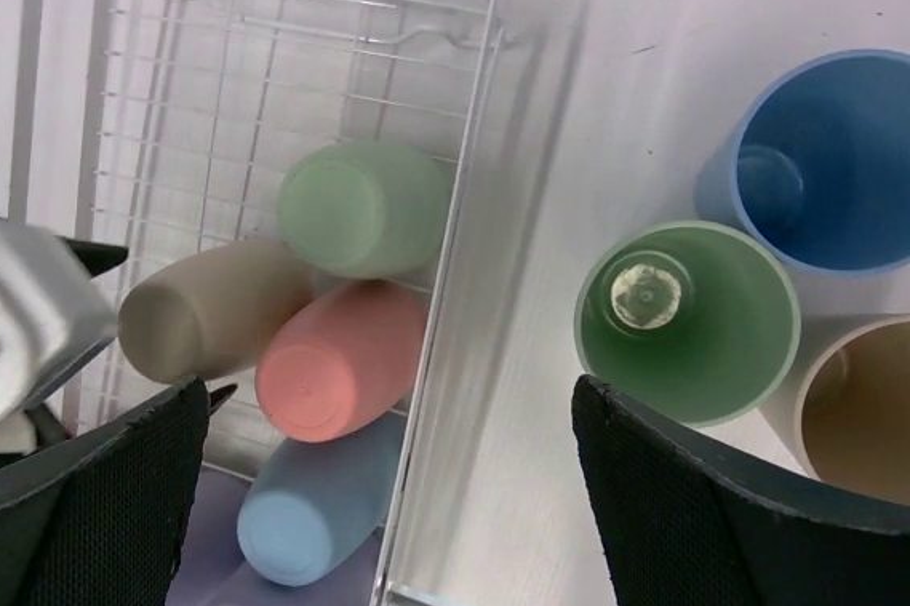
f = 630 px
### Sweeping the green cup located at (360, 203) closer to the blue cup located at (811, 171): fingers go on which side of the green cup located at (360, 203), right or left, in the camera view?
Left

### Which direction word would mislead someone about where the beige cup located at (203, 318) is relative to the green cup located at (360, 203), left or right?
Right

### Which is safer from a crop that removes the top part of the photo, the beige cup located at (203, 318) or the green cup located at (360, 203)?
The beige cup

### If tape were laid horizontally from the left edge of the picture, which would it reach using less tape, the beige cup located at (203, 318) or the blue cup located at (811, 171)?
The beige cup

